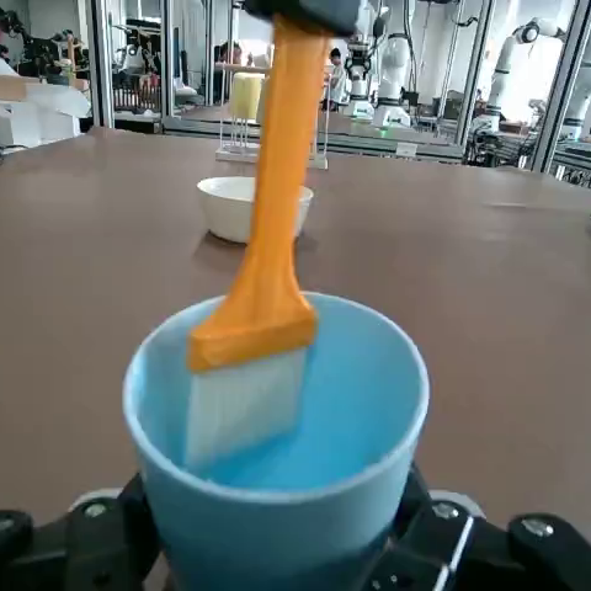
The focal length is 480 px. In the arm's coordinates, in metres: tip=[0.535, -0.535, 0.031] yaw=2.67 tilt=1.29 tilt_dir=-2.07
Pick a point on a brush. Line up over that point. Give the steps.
Brush: at (248, 351)
Going straight down, the gripper lands at: (285, 457)
Offset right in the image ≈ -0.011 m
Offset up in the image ≈ -0.022 m (measured parallel to the ground, though from here the point appears above the landing spot)
Image right, in the arm's axes = (cos(yaw), sin(yaw)) = (cos(2.67), sin(2.67)) = (-0.891, 0.454)
Image up, in the arm's axes = (-sin(yaw), cos(yaw)) = (-0.454, -0.891)
Move = offset right * image right + offset up * image up = -0.011 * (-0.891, 0.454) + (-0.022) * (-0.454, -0.891) = (0.020, 0.015) m
Goal = tip + move = (0.535, -0.535) + (0.020, 0.015) = (0.555, -0.520) m
Distance to move = sqrt(0.020^2 + 0.015^2) = 0.025 m
Lined up before the move (within 0.02 m)? 0.025 >= 0.02, so no
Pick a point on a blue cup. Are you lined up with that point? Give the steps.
Blue cup: at (291, 516)
Going straight down, the gripper lands at: (285, 457)
Offset right in the image ≈ 0.002 m
Offset up in the image ≈ -0.063 m
Image right, in the arm's axes = (cos(yaw), sin(yaw)) = (cos(2.67), sin(2.67)) = (-0.891, 0.454)
Image up, in the arm's axes = (-sin(yaw), cos(yaw)) = (-0.454, -0.891)
Move = offset right * image right + offset up * image up = 0.002 * (-0.891, 0.454) + (-0.063) * (-0.454, -0.891) = (0.027, 0.057) m
Goal = tip + move = (0.535, -0.535) + (0.027, 0.057) = (0.562, -0.478) m
Distance to move = sqrt(0.027^2 + 0.057^2) = 0.063 m
Lined up (within 0.02 m)? 0.063 >= 0.02, so no
